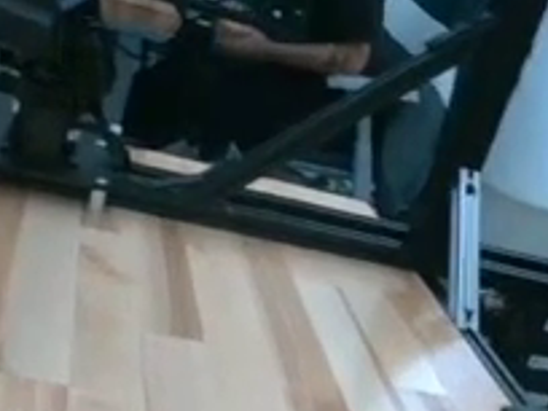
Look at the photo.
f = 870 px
Quick one: depth of the spot at pixel (382, 213)?
=> 36.8 inches.
depth of the spot at pixel (345, 358)
=> 24.4 inches.
Which has the larger distance to the camera, the spot at pixel (345, 374) or the spot at pixel (535, 307)?
=> The spot at pixel (535, 307).
How far into the scene is the spot at pixel (307, 337), counting from the camera?
=> 24.9 inches.
Straight-line distance, the spot at pixel (345, 358) to the spot at pixel (345, 374)?
=> 1.1 inches.
Give me the range from the camera to the spot at pixel (154, 226).
=> 29.6 inches.
